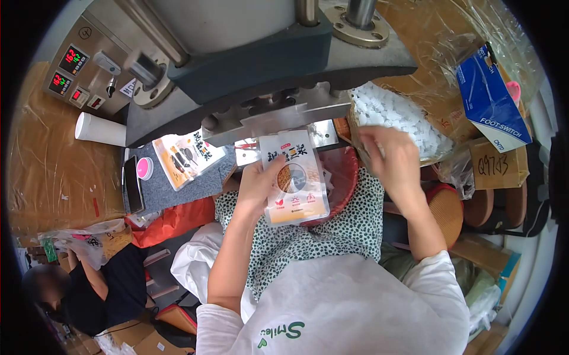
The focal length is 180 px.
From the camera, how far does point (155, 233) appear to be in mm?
552

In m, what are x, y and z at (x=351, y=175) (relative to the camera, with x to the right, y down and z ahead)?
(0.207, -0.010, 0.555)

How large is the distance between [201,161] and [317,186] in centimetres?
25.2

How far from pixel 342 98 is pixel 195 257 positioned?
0.637m

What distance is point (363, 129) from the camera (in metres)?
0.230

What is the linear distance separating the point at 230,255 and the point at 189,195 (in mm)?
178

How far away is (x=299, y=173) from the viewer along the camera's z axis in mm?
300

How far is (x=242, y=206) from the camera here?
0.901ft

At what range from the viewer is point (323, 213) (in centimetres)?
29.6

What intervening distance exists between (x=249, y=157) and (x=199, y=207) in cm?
48.0

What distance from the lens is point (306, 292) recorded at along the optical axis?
0.230m

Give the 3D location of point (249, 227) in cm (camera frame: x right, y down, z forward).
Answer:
(-5.9, 8.0, 28.8)

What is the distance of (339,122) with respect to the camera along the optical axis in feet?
1.179

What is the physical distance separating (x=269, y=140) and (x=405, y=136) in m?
0.222

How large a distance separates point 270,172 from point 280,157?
36 millimetres

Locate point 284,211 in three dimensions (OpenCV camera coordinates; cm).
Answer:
(-0.2, 5.5, 29.5)

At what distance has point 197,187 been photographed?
0.371m

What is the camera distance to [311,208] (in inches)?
11.66
